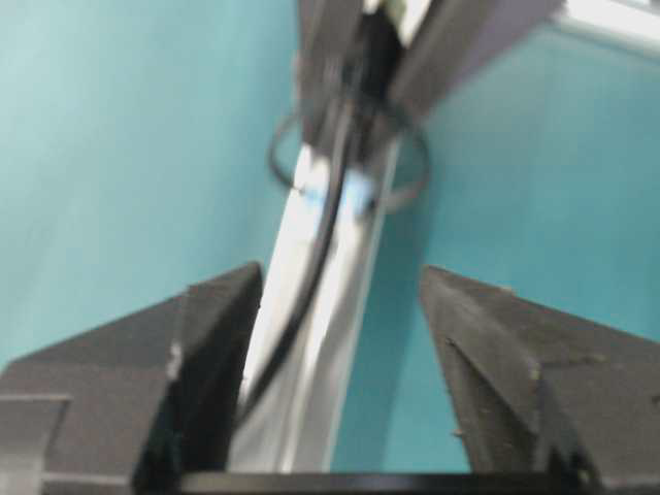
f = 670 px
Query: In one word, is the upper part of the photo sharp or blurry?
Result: Blurry
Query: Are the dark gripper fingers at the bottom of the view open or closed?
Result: They are open.
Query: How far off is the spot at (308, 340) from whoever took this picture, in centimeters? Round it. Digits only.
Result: 21
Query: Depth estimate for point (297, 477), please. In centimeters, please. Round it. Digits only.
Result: 7
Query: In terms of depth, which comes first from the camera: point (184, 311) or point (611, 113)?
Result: point (184, 311)
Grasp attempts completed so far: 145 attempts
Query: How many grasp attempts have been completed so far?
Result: 145 grasp attempts have been completed so far.
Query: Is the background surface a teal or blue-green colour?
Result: Yes, it is.
